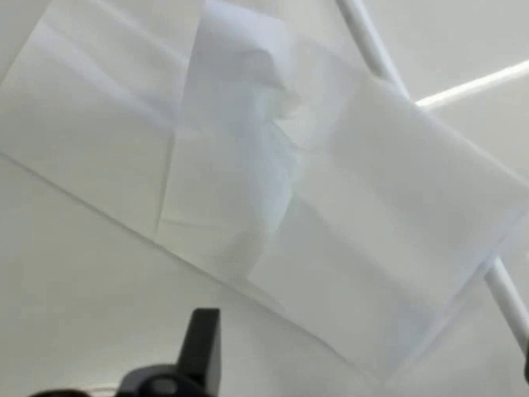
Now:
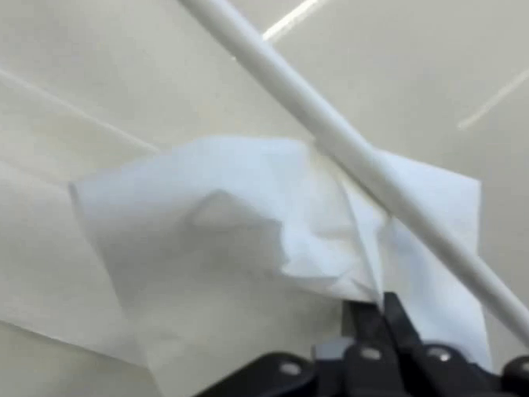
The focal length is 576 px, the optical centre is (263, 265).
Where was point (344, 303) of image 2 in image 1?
moved
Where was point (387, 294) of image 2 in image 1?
moved
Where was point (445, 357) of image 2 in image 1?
on the gripper
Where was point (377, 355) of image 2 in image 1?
on the gripper
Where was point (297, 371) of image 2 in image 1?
on the gripper
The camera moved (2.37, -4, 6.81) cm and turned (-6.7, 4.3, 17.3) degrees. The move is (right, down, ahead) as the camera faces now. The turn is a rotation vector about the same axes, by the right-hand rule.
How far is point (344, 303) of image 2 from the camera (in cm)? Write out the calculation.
Same point in image 1: it moved, so can't triangulate
Depth ~ 16.2 cm
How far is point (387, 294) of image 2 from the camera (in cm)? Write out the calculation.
Same point in image 1: it moved, so can't triangulate
Depth ~ 16.2 cm
